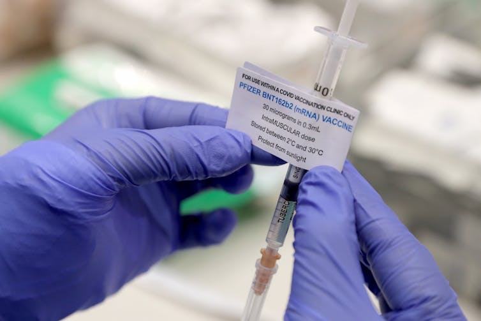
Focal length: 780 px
1. How far is the white label @ (291, 120) from the point at (336, 186)?
a) 14mm
b) 59mm
c) 7mm
d) 29mm
d
2. Are the camera and the white label @ (291, 120) separated by more than 410mm?
a) No
b) Yes
a
3. How long would a straight line from the point at (125, 145) to the syringe barrel @ (285, 207) be?
a) 35mm
b) 119mm
c) 65mm
c
4. Let me know the depth of the syringe barrel @ (285, 207).
a) 626mm
b) 293mm
c) 137mm
d) 64mm
b
5. Need depth of the point at (123, 233) from the camera.
a) 320mm
b) 1510mm
c) 3281mm
d) 695mm
a
